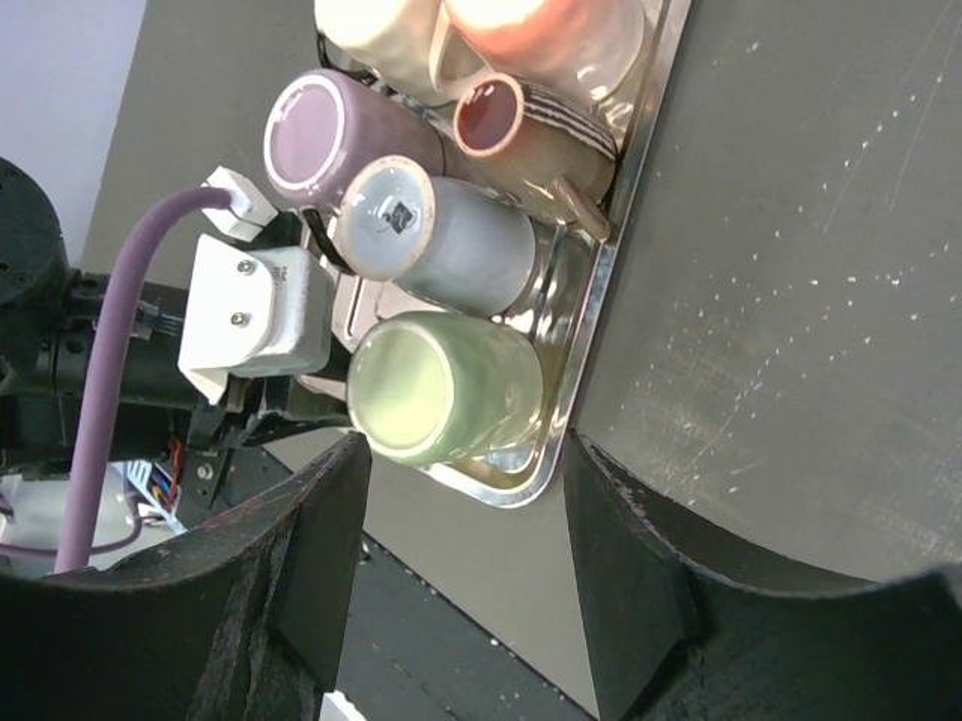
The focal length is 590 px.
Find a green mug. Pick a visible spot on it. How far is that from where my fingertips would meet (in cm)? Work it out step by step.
Where the fingertips would meet: pixel (466, 445), depth ≈ 14.9 cm
Green mug: pixel (445, 386), depth ≈ 30.0 cm
Forward = object depth - fingertip depth = 30.0 - 14.9 = 15.1 cm
Right of the fingertips ≈ -1.4 cm
Down from the fingertips ≈ -0.9 cm
Total distance = √(forward² + right² + down²) = √(15.1² + (-1.4)² + (-0.9)²) = 15.2 cm
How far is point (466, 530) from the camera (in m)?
0.390
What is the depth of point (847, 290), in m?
0.282
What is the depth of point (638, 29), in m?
0.328
